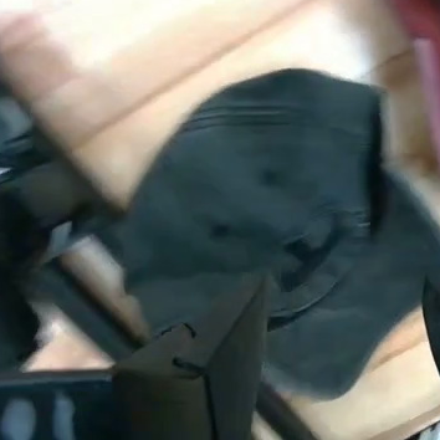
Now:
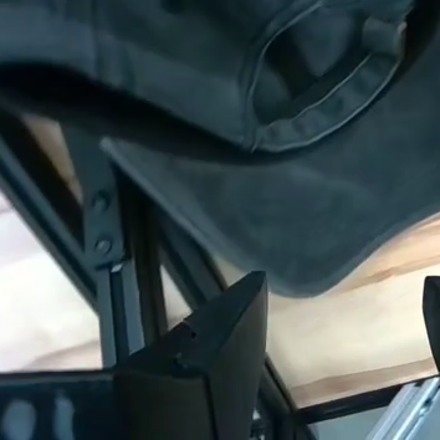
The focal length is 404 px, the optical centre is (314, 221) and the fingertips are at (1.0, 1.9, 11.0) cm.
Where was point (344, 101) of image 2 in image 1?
[337, 263]
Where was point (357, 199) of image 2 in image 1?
[360, 317]
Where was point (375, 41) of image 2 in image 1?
[351, 230]
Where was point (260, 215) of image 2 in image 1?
[302, 354]
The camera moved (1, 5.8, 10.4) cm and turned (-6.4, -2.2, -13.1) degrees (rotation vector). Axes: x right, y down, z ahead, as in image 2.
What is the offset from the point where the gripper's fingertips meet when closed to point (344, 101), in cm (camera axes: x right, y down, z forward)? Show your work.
In image 1: (337, 263)
Lens distortion: small
With the camera's turn undone = (337, 263) rotated by (6.4, 2.2, 13.1) degrees = (347, 224)
Shift in y = 224 - 101 = 123 px
Pixels from centre = 224 - 221 = 3 px
Depth = (focal length * move down - pixels from centre * move ahead) / shift = (404 * 5.8 - 3 * 10.4) / 123 = (2343.2 - 31.2) / 123 = 2312 / 123 = 18.8 cm
Right of the camera = (x - centre x) * depth / focal length = (344 - 314) * 18.8 / 404 = 1.4 cm
Down from the camera = (y - centre y) * depth / focal length = (101 - 221) * 18.8 / 404 = -5.6 cm
From the fingertips = (right, down, depth) - fingertips = (1.4, -5.6, 18.8) - (1.0, 1.9, 11.0) = (0.4, -7.5, 7.8) cm
Is that point where the fingertips would close? no
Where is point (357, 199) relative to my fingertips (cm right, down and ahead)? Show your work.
In image 1: (360, 317)
Lens distortion: small
With the camera's turn undone = (360, 317) rotated by (6.4, 2.2, 13.1) degrees = (357, 281)
Shift in y = 281 - 199 = 82 px
Pixels from centre = 281 - 221 = 60 px
Depth = (focal length * move down - pixels from centre * move ahead) / shift = (404 * 5.8 - 60 * 10.4) / 82 = (2343.2 - 624) / 82 = 1719.2 / 82 = 21.0 cm
Right of the camera = (x - centre x) * depth / focal length = (357 - 314) * 21.0 / 404 = 2.2 cm
Down from the camera = (y - centre y) * depth / focal length = (199 - 221) * 21.0 / 404 = -1.1 cm
From the fingertips = (right, down, depth) - fingertips = (2.2, -1.1, 21.0) - (1.0, 1.9, 11.0) = (1.2, -3.0, 10.0) cm
Is that point where the fingertips would close? no
